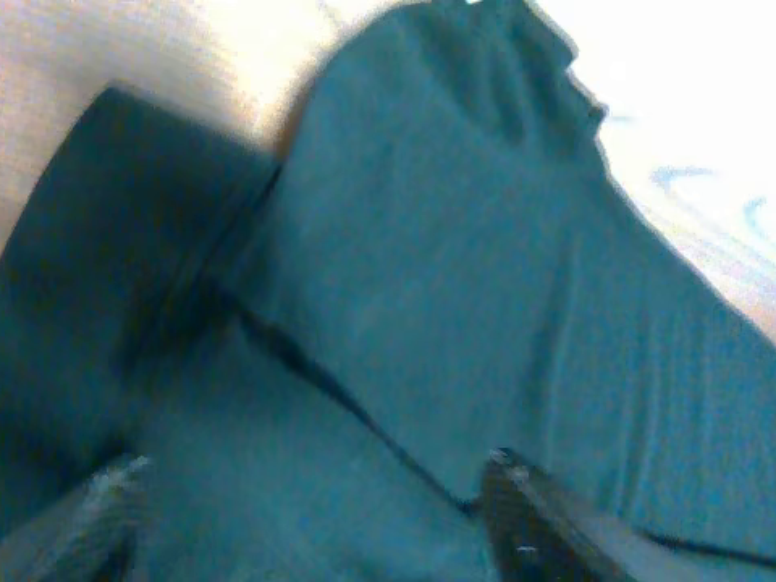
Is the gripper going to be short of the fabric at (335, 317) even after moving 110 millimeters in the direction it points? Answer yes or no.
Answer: yes
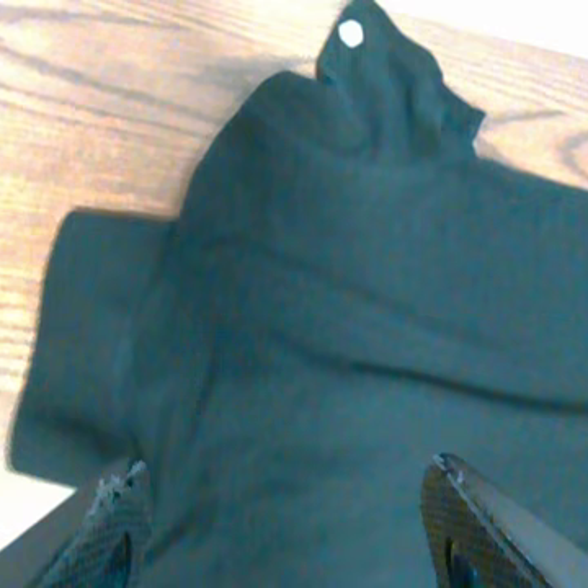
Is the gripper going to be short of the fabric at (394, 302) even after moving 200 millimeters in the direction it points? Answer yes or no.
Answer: yes
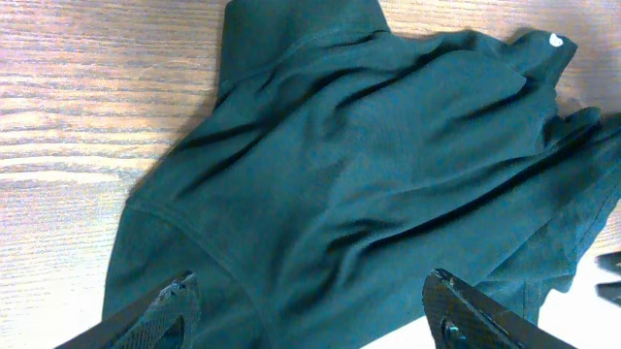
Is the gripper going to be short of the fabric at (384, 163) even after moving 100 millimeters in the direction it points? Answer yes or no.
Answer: yes
